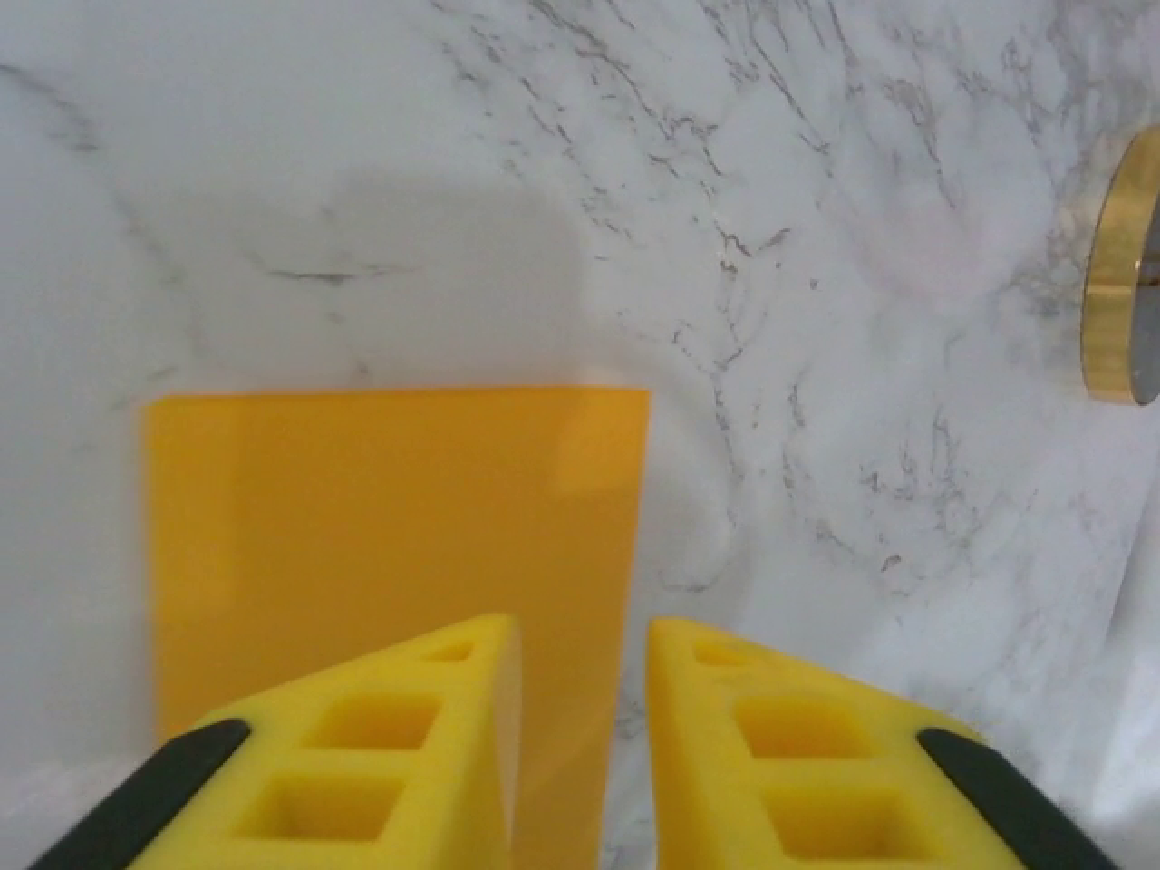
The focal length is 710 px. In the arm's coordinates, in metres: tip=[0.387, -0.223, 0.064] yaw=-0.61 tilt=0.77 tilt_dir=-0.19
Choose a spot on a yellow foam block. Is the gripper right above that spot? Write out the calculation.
Yellow foam block: at (328, 530)
Spot straight below the gripper: (400, 540)
Error right in the image: about -0.013 m
Error up in the image: about 0.005 m
Image right, in the arm's axes = (cos(yaw), sin(yaw)) = (cos(-0.61), sin(-0.61)) = (0.820, -0.573)
Image up, in the arm's axes = (-sin(yaw), cos(yaw)) = (0.573, 0.820)
Move = error right * image right + error up * image up = -0.013 * (0.820, -0.573) + 0.005 * (0.573, 0.820) = (-0.008, 0.012) m
Goal = tip + move = (0.387, -0.223) + (-0.008, 0.012) = (0.379, -0.211) m
Distance to move = sqrt((-0.008)^2 + 0.012^2) = 0.014 m
Lined up (within 0.02 m)? 0.014 < 0.02, so yes
